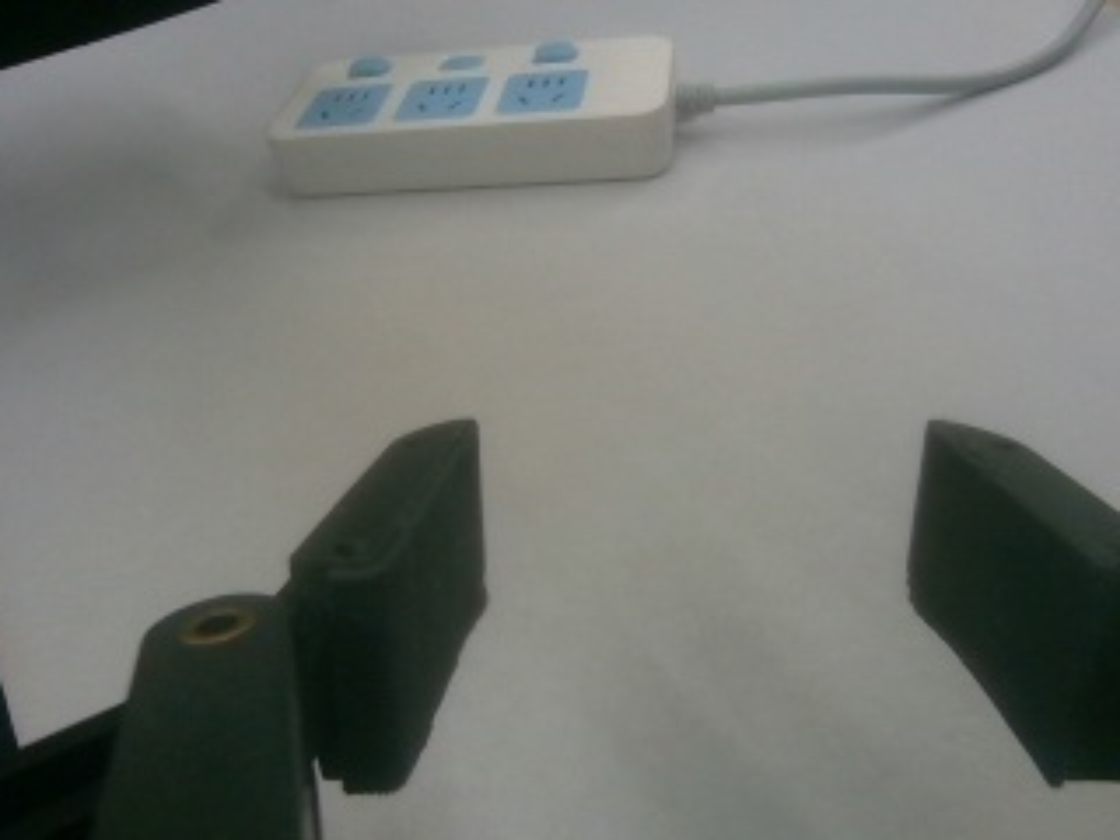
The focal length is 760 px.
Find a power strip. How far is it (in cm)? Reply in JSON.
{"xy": [547, 113], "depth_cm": 28.6}
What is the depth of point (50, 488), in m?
0.227
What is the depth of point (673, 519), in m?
0.201
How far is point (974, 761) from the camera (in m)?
0.156
